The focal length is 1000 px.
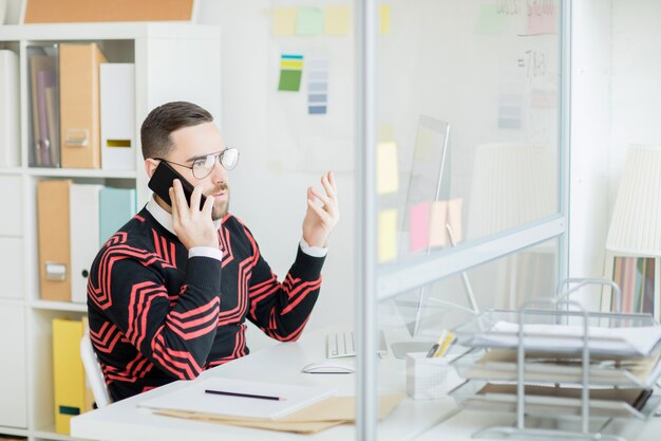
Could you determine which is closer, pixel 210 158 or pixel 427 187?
pixel 427 187

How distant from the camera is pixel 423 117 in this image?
1.55 m

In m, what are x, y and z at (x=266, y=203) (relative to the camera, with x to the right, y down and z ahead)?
(-0.23, -0.06, 3.63)

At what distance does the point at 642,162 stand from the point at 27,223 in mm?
2093

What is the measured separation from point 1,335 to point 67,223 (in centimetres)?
51

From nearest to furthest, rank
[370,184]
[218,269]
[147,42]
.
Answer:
1. [370,184]
2. [218,269]
3. [147,42]

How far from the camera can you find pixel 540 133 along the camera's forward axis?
2111 millimetres

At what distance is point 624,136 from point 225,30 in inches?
58.1

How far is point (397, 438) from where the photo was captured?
1464 millimetres

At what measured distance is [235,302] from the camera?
2.27 metres

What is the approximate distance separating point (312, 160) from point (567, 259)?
1.43 metres

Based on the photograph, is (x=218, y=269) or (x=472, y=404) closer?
(x=472, y=404)

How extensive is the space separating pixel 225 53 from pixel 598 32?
141 cm

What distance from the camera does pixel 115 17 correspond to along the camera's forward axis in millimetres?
3578

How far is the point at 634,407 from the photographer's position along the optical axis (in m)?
1.46

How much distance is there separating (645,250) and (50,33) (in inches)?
83.1

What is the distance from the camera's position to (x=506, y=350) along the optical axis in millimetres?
1455

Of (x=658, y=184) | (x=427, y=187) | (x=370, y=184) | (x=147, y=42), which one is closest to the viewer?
(x=370, y=184)

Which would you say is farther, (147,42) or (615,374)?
(147,42)

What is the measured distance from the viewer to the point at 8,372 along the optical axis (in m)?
3.62

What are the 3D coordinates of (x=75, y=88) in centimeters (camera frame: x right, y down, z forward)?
(-87, -45, 341)

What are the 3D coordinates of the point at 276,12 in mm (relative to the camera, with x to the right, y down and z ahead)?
(-195, -745, 3566)

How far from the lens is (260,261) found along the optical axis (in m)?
2.44
